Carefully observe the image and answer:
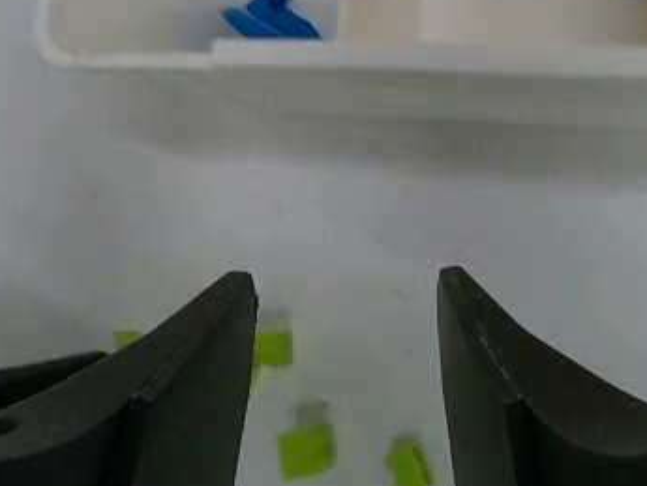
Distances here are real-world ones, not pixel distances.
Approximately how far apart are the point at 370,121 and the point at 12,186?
17.4cm

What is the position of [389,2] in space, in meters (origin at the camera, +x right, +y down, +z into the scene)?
(0.021, -0.078, 0.236)

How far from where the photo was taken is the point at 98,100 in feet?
1.06

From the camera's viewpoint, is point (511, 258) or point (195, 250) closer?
point (511, 258)

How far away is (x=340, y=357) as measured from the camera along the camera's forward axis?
0.27 metres

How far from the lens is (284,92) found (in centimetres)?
23.3

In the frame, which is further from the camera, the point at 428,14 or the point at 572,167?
the point at 428,14

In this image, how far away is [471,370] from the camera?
0.09 meters

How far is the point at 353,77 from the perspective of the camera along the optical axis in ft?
0.62

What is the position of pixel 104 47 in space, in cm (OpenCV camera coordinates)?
(-7.0, -6.2, 23.6)

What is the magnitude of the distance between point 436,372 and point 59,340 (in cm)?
16.5

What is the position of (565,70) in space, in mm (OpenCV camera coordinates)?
(51, -36, 151)

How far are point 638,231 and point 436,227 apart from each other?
2.63 inches

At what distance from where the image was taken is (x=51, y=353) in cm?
32.5

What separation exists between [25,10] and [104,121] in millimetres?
75

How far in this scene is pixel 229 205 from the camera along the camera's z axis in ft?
0.96

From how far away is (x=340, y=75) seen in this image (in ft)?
0.61

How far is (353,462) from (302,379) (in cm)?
3.4

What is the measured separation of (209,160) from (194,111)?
22 mm

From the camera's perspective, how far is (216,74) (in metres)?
0.21

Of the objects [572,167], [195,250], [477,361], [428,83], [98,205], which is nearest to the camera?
[477,361]

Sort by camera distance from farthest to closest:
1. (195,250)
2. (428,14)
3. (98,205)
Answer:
(98,205) > (195,250) > (428,14)

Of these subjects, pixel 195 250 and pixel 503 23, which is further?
pixel 195 250
